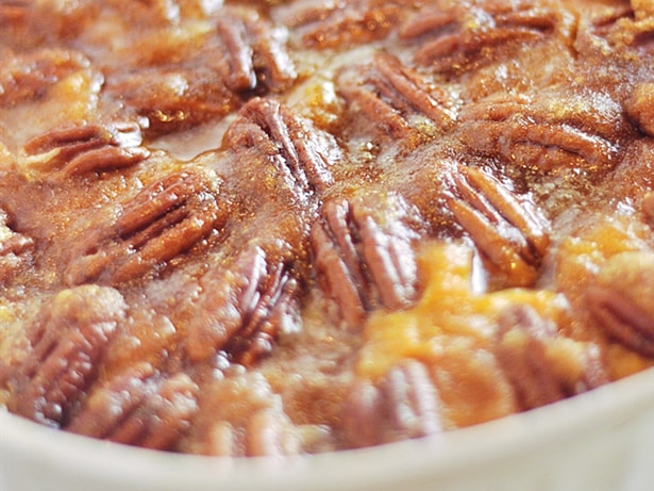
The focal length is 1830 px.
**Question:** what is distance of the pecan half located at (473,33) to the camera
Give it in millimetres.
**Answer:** 362 millimetres.

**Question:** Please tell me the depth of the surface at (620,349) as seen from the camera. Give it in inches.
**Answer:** 11.9 inches.

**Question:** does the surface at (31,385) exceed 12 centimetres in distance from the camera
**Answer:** Yes.

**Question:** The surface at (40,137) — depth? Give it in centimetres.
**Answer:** 35.1 centimetres.

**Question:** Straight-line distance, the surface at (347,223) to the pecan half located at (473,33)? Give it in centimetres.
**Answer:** 5.8 centimetres.

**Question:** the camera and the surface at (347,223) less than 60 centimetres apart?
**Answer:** Yes.

